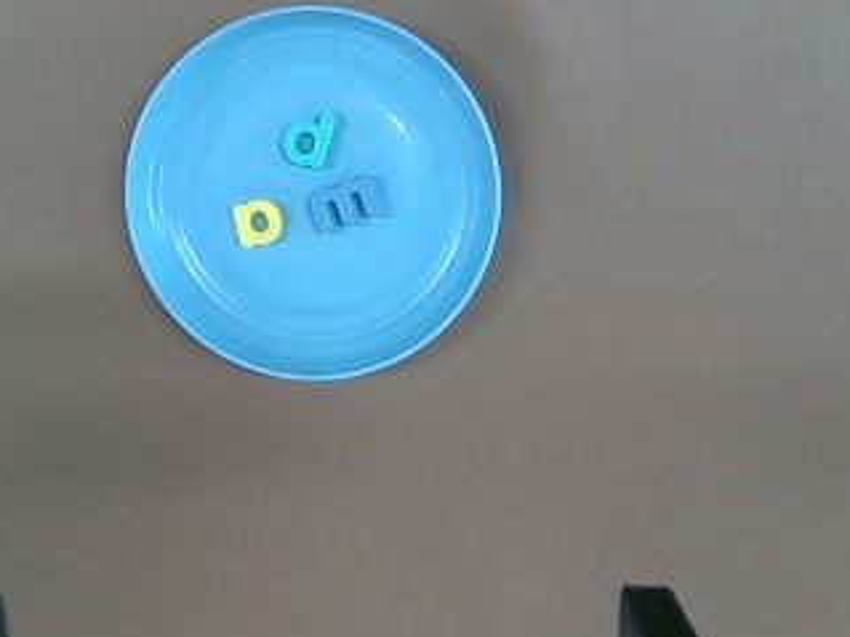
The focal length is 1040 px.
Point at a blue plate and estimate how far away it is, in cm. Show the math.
Pixel: (313, 166)
Opposite edges: (126, 193), (499, 193)
Span in pixels = 499 - 126 = 373 px
True span ≈ 19.8 cm
Depth = focal length * true span / span in pixels = 1040 * 19.8 / 373 = 55.2 cm
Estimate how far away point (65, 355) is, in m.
0.582
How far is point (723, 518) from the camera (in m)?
0.584
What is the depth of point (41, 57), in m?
0.563
